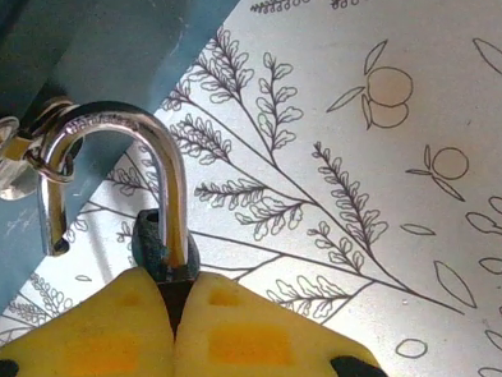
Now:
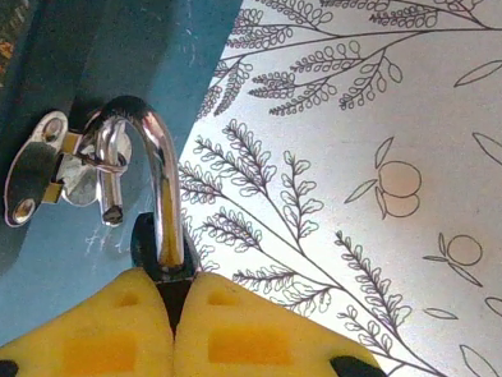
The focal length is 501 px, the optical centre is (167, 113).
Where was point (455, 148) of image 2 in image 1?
[452, 55]
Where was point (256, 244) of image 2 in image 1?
[224, 156]
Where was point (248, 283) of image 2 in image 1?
[212, 198]
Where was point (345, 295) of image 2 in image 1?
[318, 211]
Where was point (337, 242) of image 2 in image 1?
[315, 154]
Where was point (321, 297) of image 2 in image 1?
[292, 212]
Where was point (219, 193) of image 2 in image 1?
[185, 99]
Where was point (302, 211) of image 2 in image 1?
[278, 120]
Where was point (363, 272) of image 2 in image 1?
[340, 187]
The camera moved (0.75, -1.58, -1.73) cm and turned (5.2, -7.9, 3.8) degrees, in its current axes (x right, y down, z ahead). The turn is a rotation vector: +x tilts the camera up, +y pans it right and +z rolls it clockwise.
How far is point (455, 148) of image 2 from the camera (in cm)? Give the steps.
Match in image 1: (452, 55)
Lens distortion: small
Without the rotation = (452, 55) rotated by (-5.2, 7.9, -3.8) degrees = (545, 75)
Disparity in x = 545 - 455 = 90 px
Pixels from centre = 545 - 167 = 378 px
Depth = (focal length × move right - pixels from centre × move ahead) / disparity = (501 × 0.75 - 378 × (-1.73)) / 90 = (375.75 - (-653.94)) / 90 = 1029.69 / 90 = 11.4 cm
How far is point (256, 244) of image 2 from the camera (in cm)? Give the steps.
Match in image 1: (224, 156)
Lens distortion: small
Without the rotation = (224, 156) rotated by (-5.2, 7.9, -3.8) degrees = (301, 198)
Disparity in y = 198 - 244 = -46 px
Pixels from centre = 198 - 113 = 85 px
Depth = (focal length × move down - pixels from centre × move ahead) / disparity = (501 × (-1.58) - 85 × (-1.73)) / (-46) = (-791.58 - (-147.05)) / (-46) = -644.53 / (-46) = 14.0 cm
